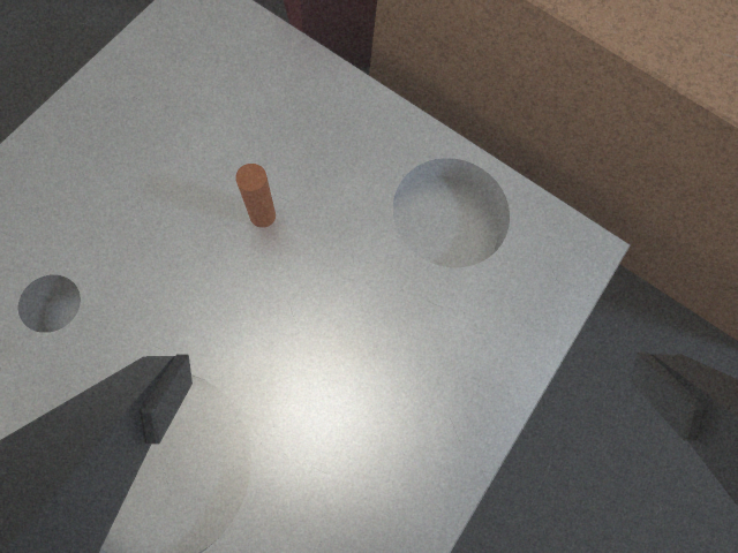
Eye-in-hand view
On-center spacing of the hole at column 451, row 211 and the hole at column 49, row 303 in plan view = 11.4 cm
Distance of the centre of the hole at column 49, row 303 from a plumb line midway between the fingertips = 9.3 cm
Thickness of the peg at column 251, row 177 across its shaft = 0.8 cm
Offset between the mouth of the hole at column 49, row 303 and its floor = 1.4 cm
